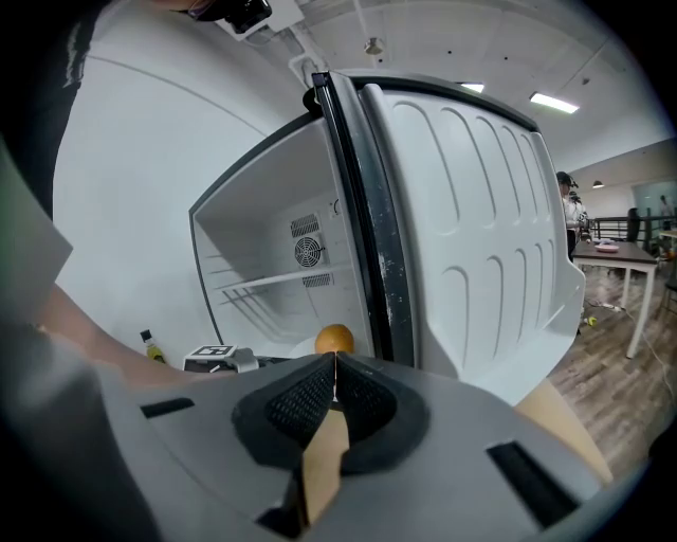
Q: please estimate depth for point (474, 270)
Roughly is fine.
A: 13cm from the camera.
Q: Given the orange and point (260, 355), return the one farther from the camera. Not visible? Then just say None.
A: That would be point (260, 355).
